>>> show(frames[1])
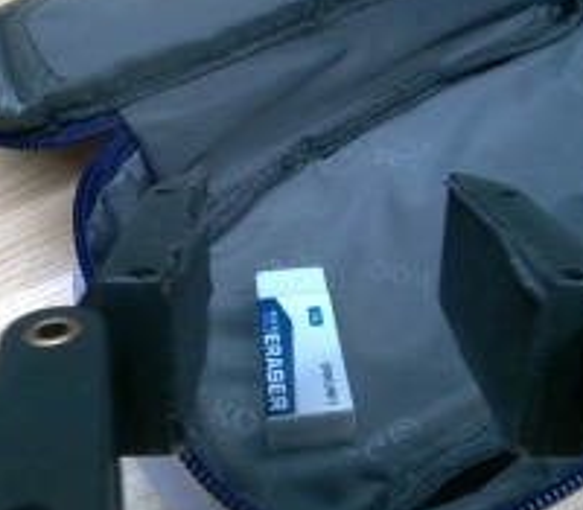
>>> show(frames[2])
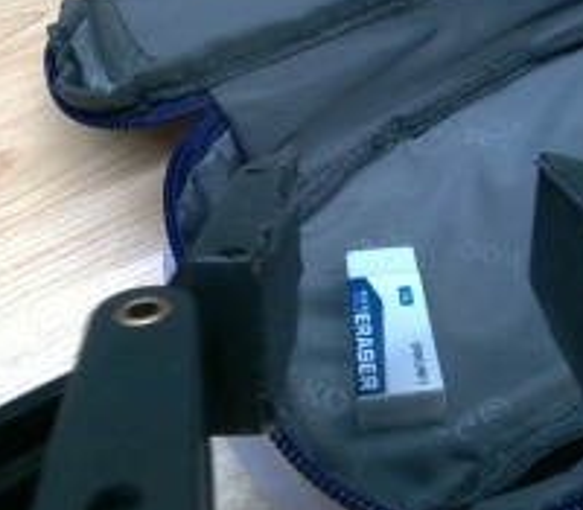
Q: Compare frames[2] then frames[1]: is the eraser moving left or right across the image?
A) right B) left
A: B
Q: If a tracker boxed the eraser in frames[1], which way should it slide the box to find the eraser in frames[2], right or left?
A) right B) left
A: A
